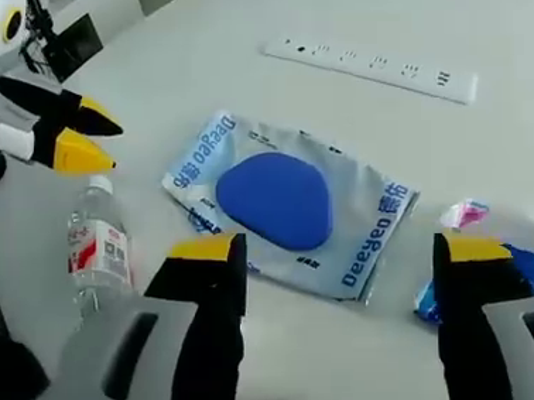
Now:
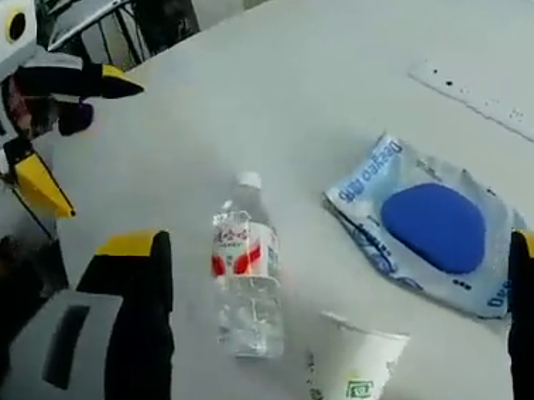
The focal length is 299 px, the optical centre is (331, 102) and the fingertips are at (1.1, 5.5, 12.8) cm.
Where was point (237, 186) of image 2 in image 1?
[87, 190]
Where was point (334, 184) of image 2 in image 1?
[168, 172]
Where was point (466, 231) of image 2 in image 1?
[307, 198]
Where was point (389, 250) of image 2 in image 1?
[223, 232]
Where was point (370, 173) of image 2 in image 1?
[203, 154]
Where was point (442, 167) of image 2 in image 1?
[277, 133]
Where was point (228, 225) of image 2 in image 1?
[75, 225]
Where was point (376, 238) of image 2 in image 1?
[209, 220]
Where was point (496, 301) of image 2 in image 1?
[350, 279]
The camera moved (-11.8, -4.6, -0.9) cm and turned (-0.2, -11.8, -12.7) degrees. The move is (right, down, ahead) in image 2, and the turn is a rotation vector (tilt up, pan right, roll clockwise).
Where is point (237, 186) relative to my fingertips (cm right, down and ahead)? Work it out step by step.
In image 1: (87, 190)
Lens distortion: too large to triangulate
Depth by eye: about 27.8 cm
Right of the camera: about -9.3 cm
Down from the camera: about 8.3 cm
From the fingertips = (right, down, depth) - fingertips = (-9.3, 8.3, 27.8) - (1.1, 5.5, 12.8) = (-10.4, 2.8, 15.0) cm
Between the fingers? no
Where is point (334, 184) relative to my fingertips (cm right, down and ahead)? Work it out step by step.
In image 1: (168, 172)
Lens distortion: too large to triangulate
Depth by eye: about 29.3 cm
Right of the camera: about 0.3 cm
Down from the camera: about 8.2 cm
From the fingertips = (right, down, depth) - fingertips = (0.3, 8.2, 29.3) - (1.1, 5.5, 12.8) = (-0.8, 2.7, 16.5) cm
Between the fingers? no
